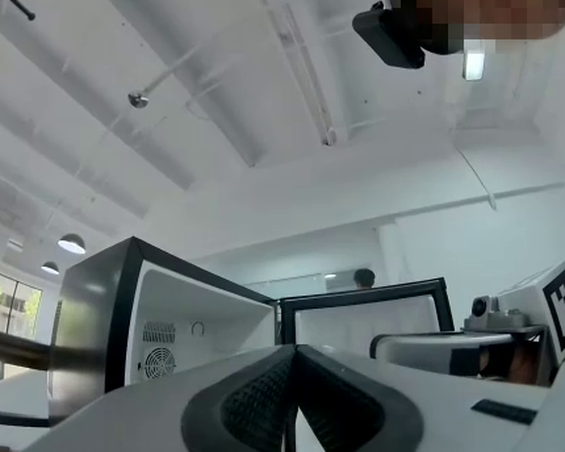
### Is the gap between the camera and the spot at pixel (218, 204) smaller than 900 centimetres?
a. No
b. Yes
b.

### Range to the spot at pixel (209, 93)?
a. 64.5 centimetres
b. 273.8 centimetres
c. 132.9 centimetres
b.

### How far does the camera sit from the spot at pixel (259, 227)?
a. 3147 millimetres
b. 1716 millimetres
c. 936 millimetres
a.

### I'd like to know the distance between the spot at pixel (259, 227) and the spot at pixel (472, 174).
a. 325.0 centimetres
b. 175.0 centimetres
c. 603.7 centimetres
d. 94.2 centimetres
a.

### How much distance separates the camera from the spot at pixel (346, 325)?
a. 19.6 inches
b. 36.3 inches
a.

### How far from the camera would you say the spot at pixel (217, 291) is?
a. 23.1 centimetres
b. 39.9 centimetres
b.

